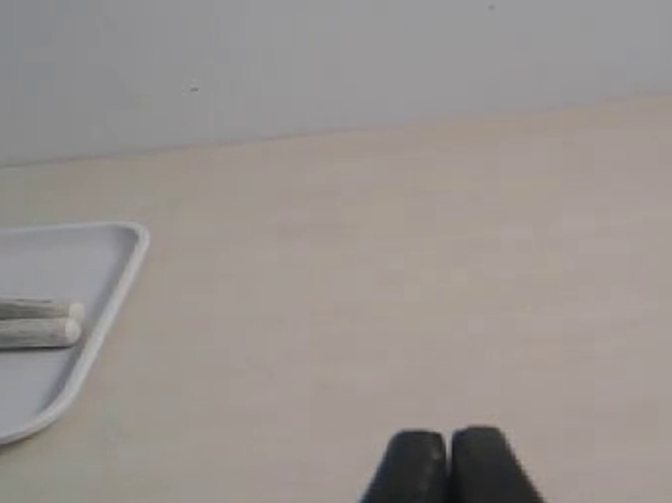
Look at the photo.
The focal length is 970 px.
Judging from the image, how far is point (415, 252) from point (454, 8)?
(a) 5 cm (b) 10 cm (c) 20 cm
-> c
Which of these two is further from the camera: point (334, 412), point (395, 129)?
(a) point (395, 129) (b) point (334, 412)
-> a
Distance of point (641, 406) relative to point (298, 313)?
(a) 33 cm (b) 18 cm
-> b
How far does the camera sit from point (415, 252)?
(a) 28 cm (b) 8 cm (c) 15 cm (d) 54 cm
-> d
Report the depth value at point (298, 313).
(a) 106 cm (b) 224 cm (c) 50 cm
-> c
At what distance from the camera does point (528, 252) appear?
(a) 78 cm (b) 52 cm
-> b
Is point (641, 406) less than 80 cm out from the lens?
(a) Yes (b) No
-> a
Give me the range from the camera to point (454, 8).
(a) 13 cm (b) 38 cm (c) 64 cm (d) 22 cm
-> c
